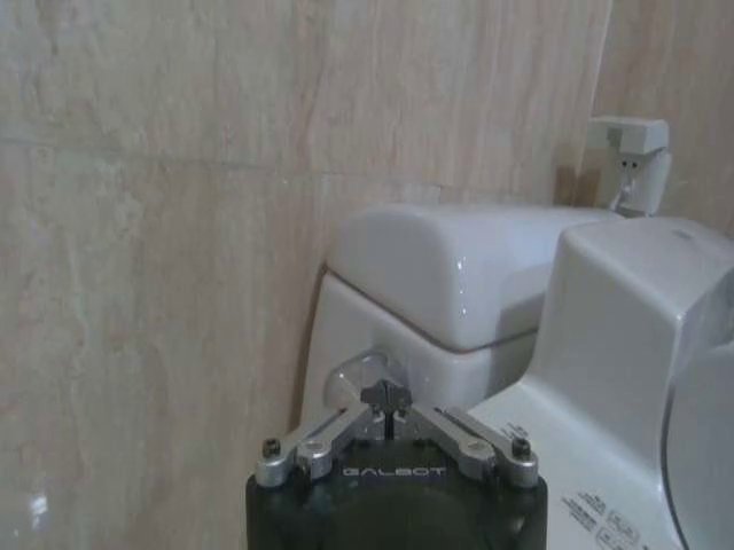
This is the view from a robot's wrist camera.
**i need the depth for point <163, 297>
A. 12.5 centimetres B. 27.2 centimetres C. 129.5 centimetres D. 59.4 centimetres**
B

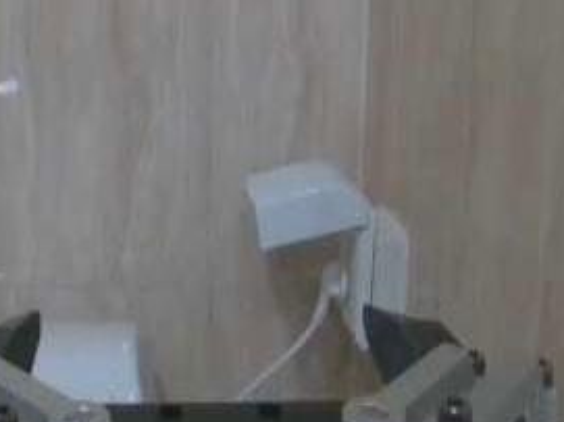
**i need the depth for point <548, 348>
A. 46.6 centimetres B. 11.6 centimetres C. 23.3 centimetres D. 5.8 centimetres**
A

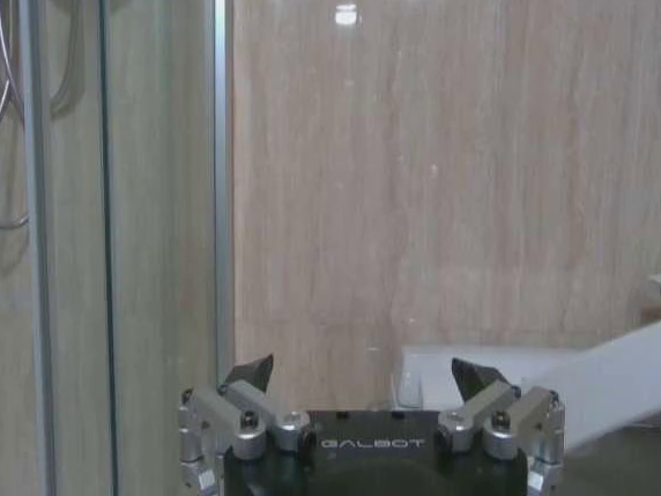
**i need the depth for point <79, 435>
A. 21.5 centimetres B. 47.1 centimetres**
B

